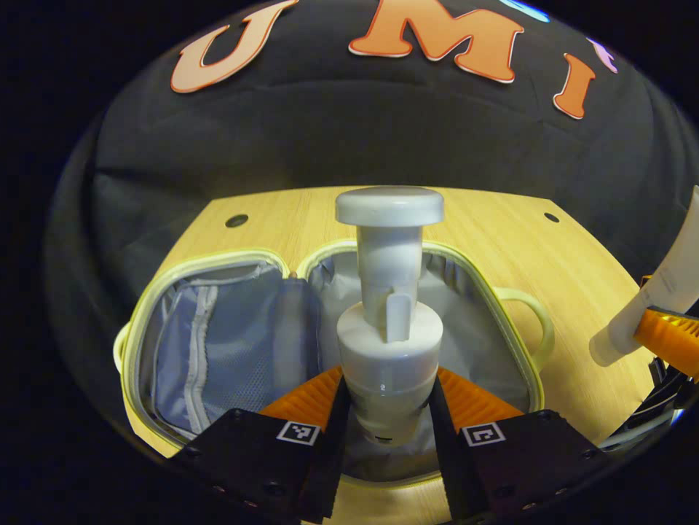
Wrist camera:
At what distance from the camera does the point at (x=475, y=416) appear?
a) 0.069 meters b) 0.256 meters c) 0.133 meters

a

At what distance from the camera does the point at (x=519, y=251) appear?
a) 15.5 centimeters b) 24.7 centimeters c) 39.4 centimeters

c

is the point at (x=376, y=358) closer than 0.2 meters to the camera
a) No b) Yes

b

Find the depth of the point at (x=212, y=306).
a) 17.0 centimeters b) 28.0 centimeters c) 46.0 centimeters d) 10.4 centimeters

b

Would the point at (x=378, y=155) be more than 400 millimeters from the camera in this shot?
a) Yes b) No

a

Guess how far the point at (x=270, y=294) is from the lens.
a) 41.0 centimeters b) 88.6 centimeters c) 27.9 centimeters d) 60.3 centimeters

c

